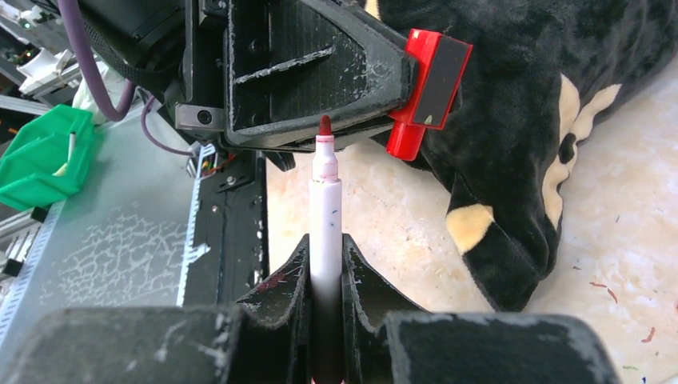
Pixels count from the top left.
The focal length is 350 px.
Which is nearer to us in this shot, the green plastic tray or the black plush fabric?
The black plush fabric
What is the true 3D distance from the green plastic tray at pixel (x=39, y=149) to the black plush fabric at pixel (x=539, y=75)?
Roughly 36.6 inches
